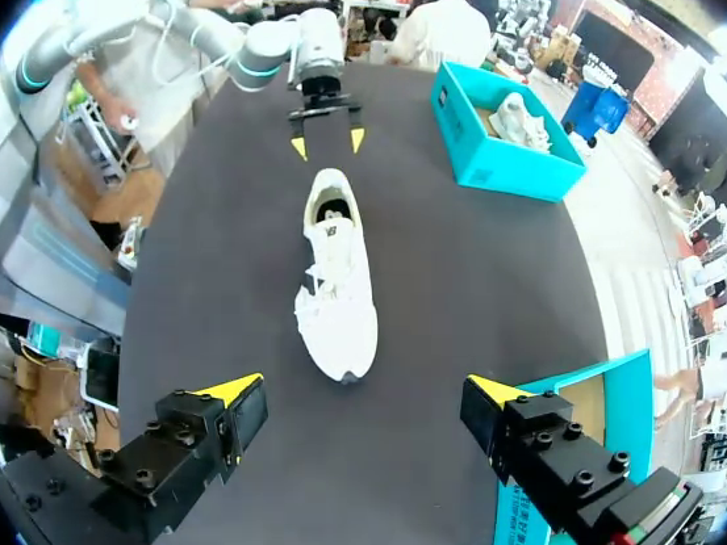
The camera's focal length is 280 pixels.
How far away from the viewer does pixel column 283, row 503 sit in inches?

around 11.1 inches

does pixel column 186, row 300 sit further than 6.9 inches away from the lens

yes

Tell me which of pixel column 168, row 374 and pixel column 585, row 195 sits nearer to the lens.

pixel column 168, row 374

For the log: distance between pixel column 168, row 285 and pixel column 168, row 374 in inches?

around 6.1 inches

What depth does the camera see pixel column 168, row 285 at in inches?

around 15.7 inches

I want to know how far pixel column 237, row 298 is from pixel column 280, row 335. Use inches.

around 3.7 inches

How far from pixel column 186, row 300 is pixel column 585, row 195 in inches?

around 108.5 inches

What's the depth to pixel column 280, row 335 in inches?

around 15.3 inches

